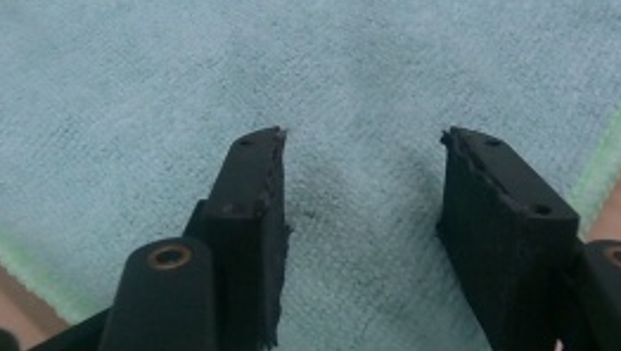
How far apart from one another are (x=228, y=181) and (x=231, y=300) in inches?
0.68

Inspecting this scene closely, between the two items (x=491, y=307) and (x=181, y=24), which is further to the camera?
(x=181, y=24)

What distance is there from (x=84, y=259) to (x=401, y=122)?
66 mm

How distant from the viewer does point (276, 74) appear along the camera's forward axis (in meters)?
0.12

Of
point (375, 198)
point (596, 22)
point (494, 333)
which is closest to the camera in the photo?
point (494, 333)

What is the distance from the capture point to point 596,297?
0.202ft

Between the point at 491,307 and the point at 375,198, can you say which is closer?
the point at 491,307

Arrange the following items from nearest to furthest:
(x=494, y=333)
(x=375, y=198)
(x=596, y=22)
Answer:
(x=494, y=333) < (x=375, y=198) < (x=596, y=22)

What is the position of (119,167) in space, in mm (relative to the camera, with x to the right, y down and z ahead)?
(-38, -2, 102)

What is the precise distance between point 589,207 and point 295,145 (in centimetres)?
5.7

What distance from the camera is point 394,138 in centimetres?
10.2

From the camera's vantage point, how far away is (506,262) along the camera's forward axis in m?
0.07

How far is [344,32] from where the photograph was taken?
0.12 meters

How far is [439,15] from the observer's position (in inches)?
4.94

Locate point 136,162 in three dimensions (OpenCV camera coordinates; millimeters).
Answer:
(-34, -3, 103)

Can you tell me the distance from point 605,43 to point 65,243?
123mm

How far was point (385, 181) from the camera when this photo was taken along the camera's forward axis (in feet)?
0.32

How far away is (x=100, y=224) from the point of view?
0.321ft

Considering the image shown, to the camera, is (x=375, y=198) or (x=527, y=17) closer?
(x=375, y=198)

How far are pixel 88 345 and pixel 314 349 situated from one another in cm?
3.5

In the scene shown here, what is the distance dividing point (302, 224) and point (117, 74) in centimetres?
6.0

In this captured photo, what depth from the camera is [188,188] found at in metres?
0.10

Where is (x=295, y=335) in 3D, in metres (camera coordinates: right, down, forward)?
(-0.002, 0.026, 0.087)
